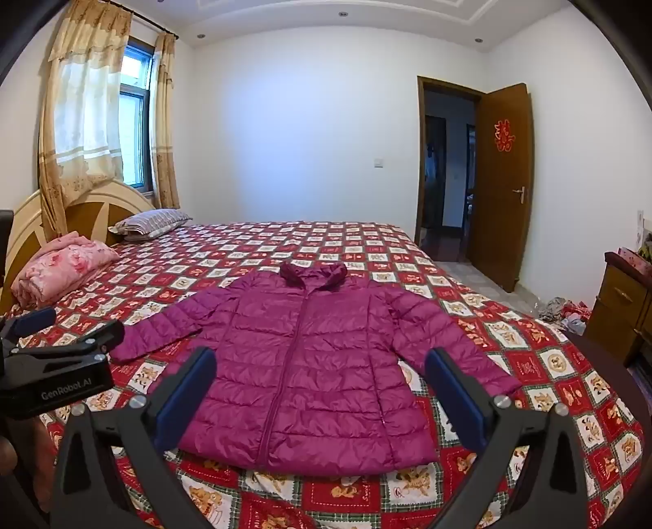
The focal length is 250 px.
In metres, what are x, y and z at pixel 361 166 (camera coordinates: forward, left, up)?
(2.296, -0.432, 1.113)

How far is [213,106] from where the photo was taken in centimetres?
201.3

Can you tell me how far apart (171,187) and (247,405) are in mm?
2266

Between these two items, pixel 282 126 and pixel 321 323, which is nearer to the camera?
pixel 321 323

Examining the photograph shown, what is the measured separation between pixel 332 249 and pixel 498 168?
2159mm

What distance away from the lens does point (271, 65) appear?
1848 millimetres

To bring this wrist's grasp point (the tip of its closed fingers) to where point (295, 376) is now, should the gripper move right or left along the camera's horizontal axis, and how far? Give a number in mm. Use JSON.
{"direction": "left", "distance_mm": 39}

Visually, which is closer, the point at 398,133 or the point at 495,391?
the point at 495,391

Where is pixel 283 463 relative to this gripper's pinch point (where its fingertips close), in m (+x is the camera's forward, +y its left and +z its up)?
(0.112, 0.043, -0.190)

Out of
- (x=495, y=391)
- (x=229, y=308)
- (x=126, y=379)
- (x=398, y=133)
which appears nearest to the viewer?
(x=495, y=391)

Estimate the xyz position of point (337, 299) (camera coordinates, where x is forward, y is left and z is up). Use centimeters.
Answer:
(61.5, -4.6, -5.5)

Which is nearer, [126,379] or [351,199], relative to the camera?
[126,379]

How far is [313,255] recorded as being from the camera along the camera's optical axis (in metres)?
1.014

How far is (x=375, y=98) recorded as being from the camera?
78.13 inches

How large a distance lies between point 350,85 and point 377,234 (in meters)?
1.813

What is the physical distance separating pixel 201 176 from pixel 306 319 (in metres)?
2.460

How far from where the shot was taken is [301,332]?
0.508 meters

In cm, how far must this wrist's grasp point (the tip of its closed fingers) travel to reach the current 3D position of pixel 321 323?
39.6

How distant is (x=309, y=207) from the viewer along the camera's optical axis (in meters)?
2.467

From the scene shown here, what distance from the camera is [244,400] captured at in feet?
1.110

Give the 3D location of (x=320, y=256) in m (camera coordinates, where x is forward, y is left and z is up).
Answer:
(1.013, -0.010, 0.087)

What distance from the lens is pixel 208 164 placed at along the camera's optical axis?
7.463 ft

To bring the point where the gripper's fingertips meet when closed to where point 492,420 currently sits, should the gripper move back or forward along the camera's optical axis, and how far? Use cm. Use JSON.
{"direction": "back", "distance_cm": 6.9}

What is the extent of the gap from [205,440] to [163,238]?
1.548 m

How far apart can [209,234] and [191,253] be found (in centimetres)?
40.9

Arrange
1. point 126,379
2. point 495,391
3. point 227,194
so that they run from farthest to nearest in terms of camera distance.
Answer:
point 227,194 → point 126,379 → point 495,391

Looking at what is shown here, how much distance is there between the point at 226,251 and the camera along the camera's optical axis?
1.092m
